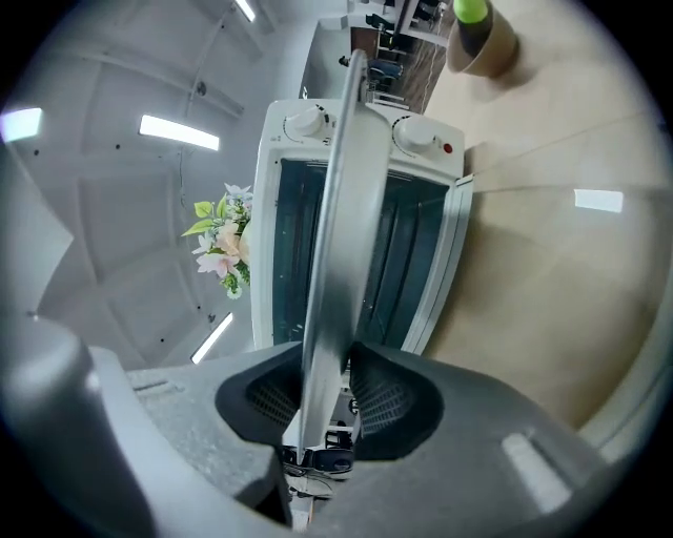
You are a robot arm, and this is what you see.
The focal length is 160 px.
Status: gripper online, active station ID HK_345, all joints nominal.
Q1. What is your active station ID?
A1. HK_345

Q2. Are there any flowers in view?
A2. Yes, there are pale flowers with green leaves beside the white appliance.

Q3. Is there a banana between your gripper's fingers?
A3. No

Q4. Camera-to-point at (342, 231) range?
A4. 6.1cm

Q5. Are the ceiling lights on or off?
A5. On

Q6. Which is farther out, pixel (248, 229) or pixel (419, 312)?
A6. pixel (248, 229)

